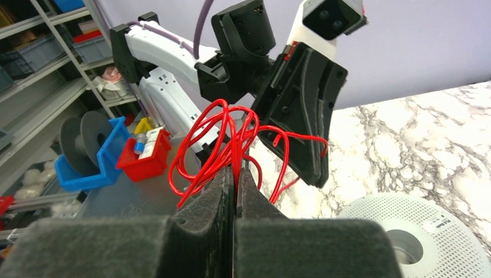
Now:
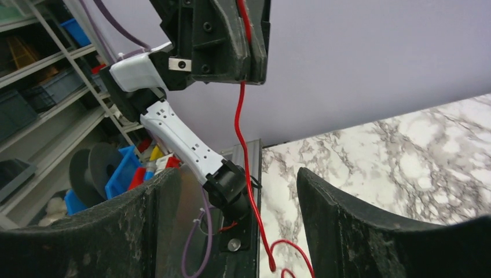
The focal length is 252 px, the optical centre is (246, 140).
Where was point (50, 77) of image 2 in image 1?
[27, 42]
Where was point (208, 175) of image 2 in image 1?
[204, 144]
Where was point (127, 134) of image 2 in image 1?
[110, 108]
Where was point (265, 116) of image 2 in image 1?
hidden
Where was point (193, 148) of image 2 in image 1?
[192, 118]
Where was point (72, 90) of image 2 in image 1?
[51, 58]
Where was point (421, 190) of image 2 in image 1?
[391, 167]
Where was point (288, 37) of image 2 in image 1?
[282, 20]
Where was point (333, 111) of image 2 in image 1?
hidden
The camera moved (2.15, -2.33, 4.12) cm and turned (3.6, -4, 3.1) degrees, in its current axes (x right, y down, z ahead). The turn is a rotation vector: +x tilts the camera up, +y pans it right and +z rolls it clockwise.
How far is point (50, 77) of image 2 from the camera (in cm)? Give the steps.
In image 1: (27, 42)
Lens distortion: small
With the camera's turn undone = (27, 42) rotated by (-3.6, 4, -3.1) degrees = (56, 75)
Disparity in x = 56 - 50 = 6 px, too small to triangulate
Estimated depth ≈ 210.2 cm
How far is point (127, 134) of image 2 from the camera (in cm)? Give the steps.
In image 1: (110, 108)
Lens distortion: small
With the camera's turn undone = (110, 108) rotated by (-3.6, 4, -3.1) degrees = (131, 131)
Disparity in x = 131 - 127 = 4 px, too small to triangulate
Estimated depth ≈ 250.3 cm
